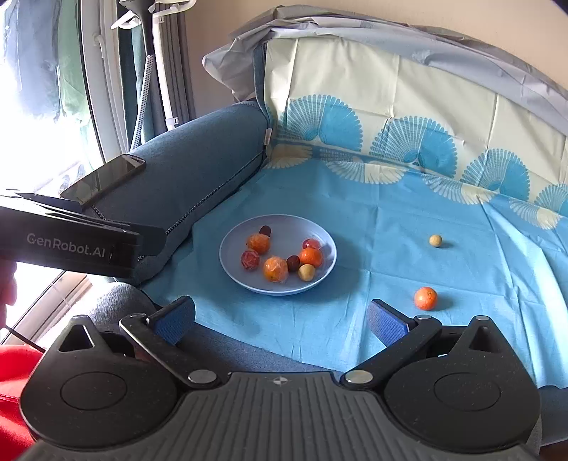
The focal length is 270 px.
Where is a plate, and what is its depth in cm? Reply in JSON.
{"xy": [290, 231], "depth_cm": 50.6}
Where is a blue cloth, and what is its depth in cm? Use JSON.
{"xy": [497, 266], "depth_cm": 41.9}
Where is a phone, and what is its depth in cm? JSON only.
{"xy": [115, 172], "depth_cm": 37.9}
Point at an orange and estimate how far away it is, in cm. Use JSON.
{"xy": [426, 296], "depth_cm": 35.6}
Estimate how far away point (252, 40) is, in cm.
66.0
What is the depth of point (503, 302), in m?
0.349
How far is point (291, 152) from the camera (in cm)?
80.1
